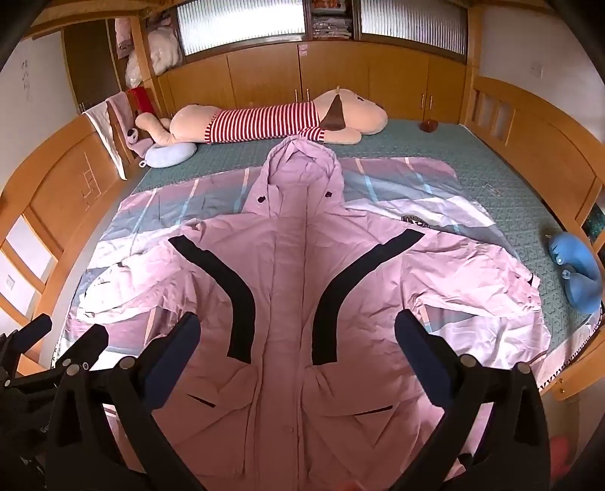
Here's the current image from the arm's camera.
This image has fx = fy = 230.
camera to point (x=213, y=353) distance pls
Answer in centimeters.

35.3 cm.

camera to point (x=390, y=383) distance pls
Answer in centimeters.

28.4 cm.

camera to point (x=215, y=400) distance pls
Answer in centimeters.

28.9 cm.

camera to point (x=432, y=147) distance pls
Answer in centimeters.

91.0 cm.

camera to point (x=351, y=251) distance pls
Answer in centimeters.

50.6 cm.

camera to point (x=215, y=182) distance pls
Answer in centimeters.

80.5 cm.

